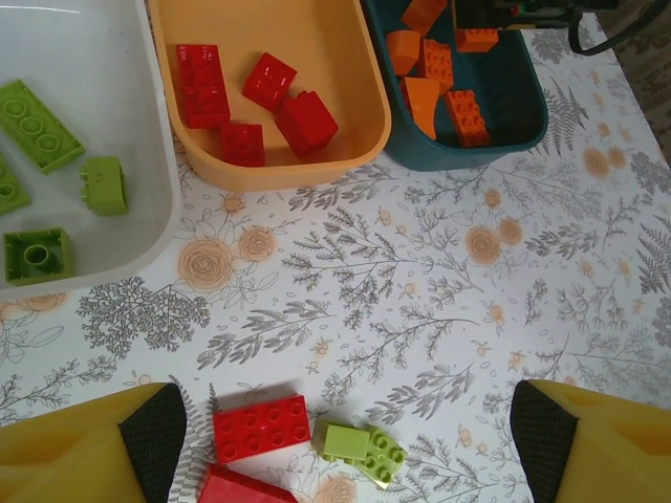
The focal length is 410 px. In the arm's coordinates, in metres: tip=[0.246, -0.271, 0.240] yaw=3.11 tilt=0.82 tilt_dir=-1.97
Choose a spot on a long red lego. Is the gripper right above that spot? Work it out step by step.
Long red lego: at (229, 486)
Where the gripper would land: (235, 386)
Error right in the image ≈ -0.004 m
Error up in the image ≈ -0.058 m
Image right, in the arm's axes = (cos(yaw), sin(yaw)) = (cos(3.11), sin(3.11)) = (-1.000, 0.032)
Image up, in the arm's axes = (-sin(yaw), cos(yaw)) = (-0.032, -1.000)
Move = error right × image right + error up × image up = -0.004 × (-1.000, 0.032) + (-0.058) × (-0.032, -1.000) = (0.006, 0.058) m
New position = tip + move = (0.246, -0.271) + (0.006, 0.058) = (0.252, -0.213) m
Distance to move = √(0.006² + 0.058²) = 0.058 m
Lined up (within 0.02 m)? 0.058 ≥ 0.02, so no
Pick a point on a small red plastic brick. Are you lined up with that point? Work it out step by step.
Small red plastic brick: at (266, 427)
Where the gripper would land: (235, 386)
Error right in the image ≈ 0.020 m
Error up in the image ≈ -0.026 m
Image right, in the arm's axes = (cos(yaw), sin(yaw)) = (cos(3.11), sin(3.11)) = (-1.000, 0.032)
Image up, in the arm's axes = (-sin(yaw), cos(yaw)) = (-0.032, -1.000)
Move = error right × image right + error up × image up = 0.020 × (-1.000, 0.032) + (-0.026) × (-0.032, -1.000) = (-0.019, 0.027) m
New position = tip + move = (0.246, -0.271) + (-0.019, 0.027) = (0.227, -0.244) m
Distance to move = √((-0.019)² + 0.027²) = 0.033 m
Lined up (within 0.02 m)? 0.033 ≥ 0.02, so no
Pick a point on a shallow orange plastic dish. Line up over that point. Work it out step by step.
Shallow orange plastic dish: at (320, 37)
Where the gripper would land: (235, 386)
Error right in the image ≈ 0.057 m
Error up in the image ≈ 0.318 m
Image right, in the arm's axes = (cos(yaw), sin(yaw)) = (cos(3.11), sin(3.11)) = (-1.000, 0.032)
Image up, in the arm's axes = (-sin(yaw), cos(yaw)) = (-0.032, -1.000)
Move = error right × image right + error up × image up = 0.057 × (-1.000, 0.032) + 0.318 × (-0.032, -1.000) = (-0.067, -0.316) m
New position = tip + move = (0.246, -0.271) + (-0.067, -0.316) = (0.179, -0.587) m
Distance to move = √((-0.067)² + (-0.316)²) = 0.323 m
Already lined up (within 0.02 m)? 0.323 ≥ 0.02, so no
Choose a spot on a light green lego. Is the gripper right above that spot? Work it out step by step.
Light green lego: at (28, 123)
Where the gripper would land: (235, 386)
Error right in the image ≈ -0.154 m
Error up in the image ≈ 0.175 m
Image right, in the arm's axes = (cos(yaw), sin(yaw)) = (cos(3.11), sin(3.11)) = (-1.000, 0.032)
Image up, in the arm's axes = (-sin(yaw), cos(yaw)) = (-0.032, -1.000)
Move = error right × image right + error up × image up = -0.154 × (-1.000, 0.032) + 0.175 × (-0.032, -1.000) = (0.148, -0.180) m
New position = tip + move = (0.246, -0.271) + (0.148, -0.180) = (0.394, -0.451) m
Distance to move = √(0.148² + (-0.180)²) = 0.233 m
Lined up (within 0.02 m)? 0.233 ≥ 0.02, so no
